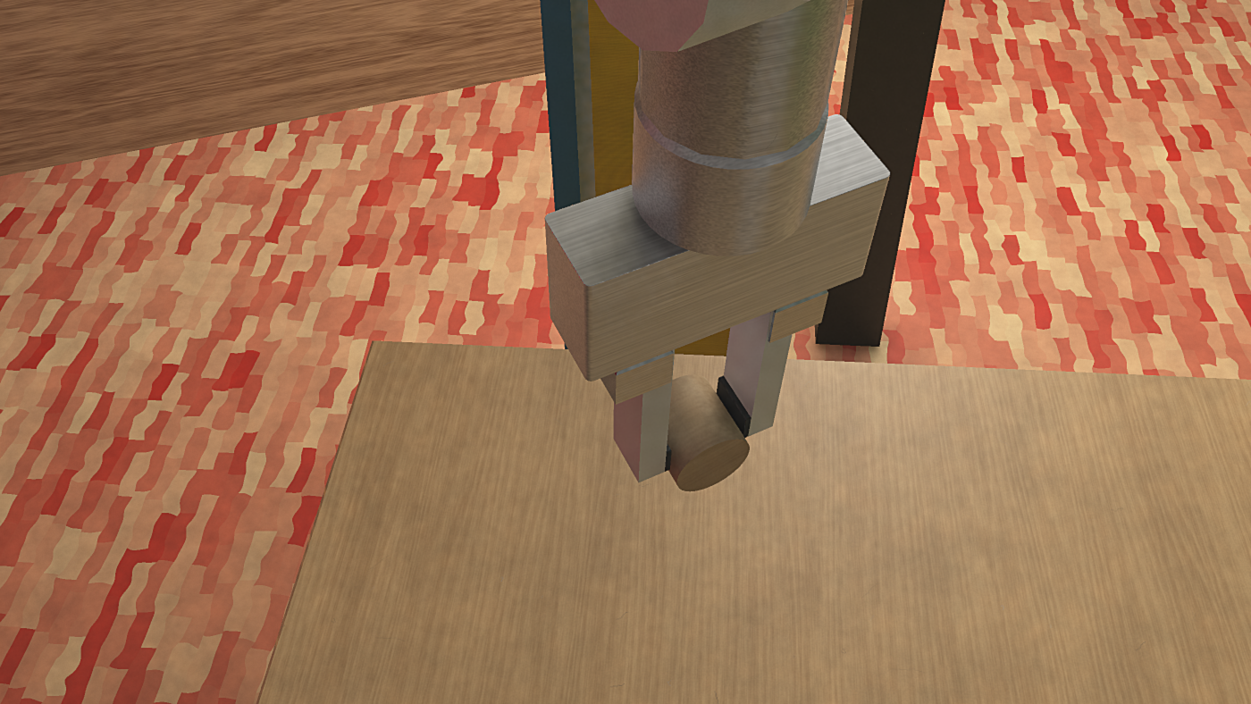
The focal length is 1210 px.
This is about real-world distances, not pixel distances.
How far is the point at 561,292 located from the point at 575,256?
2.4 centimetres

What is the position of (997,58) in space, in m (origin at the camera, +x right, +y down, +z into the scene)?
(0.804, -0.634, 2.607)

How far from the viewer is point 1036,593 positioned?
0.616 metres

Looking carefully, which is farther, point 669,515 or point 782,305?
point 669,515

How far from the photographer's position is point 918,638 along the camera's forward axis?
59.8cm

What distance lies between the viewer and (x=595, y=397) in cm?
71.6

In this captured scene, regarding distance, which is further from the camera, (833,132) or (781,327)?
(781,327)

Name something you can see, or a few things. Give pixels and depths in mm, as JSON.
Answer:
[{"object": "cylinder", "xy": [701, 435], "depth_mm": 458}]

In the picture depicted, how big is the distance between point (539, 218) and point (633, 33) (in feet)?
6.473

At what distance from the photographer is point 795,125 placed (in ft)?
1.036

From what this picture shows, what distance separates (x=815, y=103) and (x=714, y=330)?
0.100 meters

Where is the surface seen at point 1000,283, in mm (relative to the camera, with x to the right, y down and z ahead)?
(651, -119, 2098)

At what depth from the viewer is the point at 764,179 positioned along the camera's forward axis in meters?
0.326

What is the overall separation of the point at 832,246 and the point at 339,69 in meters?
2.210

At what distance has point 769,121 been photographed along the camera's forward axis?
1.019ft

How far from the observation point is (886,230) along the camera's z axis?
5.955ft

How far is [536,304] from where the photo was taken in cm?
207.8

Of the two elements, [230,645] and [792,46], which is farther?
[230,645]
